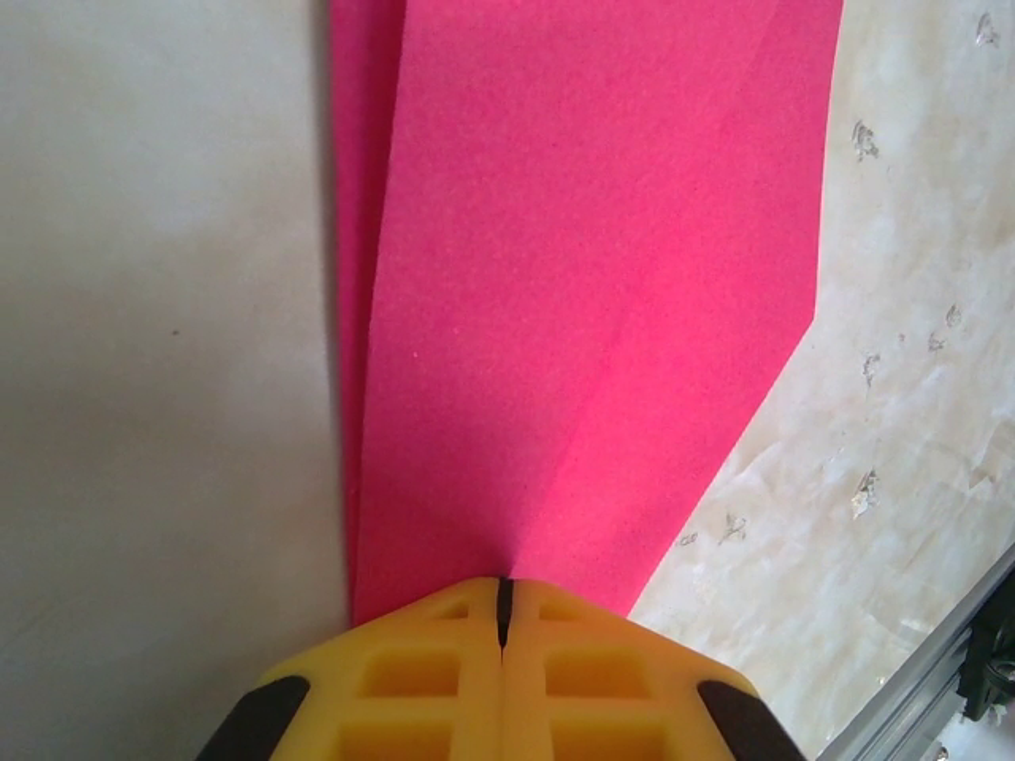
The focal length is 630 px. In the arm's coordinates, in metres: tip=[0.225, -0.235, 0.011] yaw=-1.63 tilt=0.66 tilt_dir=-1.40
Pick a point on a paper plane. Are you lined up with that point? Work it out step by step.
Paper plane: pixel (587, 284)
Where the gripper would land if lowered straight down: (494, 606)
Error right in the picture ≈ 0.012 m
Error up in the picture ≈ 0.048 m
Picture right, in the arm's axes = (cos(yaw), sin(yaw)) = (cos(-1.63), sin(-1.63)) = (-0.059, -0.998)
Picture up, in the arm's axes = (-sin(yaw), cos(yaw)) = (0.998, -0.059)
Move = error right · picture right + error up · picture up = 0.012 · (-0.059, -0.998) + 0.048 · (0.998, -0.059) = (0.047, -0.015) m
New position = tip + move = (0.225, -0.235) + (0.047, -0.015) = (0.272, -0.250) m
Distance to move = √(0.047² + (-0.015)²) = 0.049 m
Lined up (within 0.02 m)? 0.049 ≥ 0.02, so no
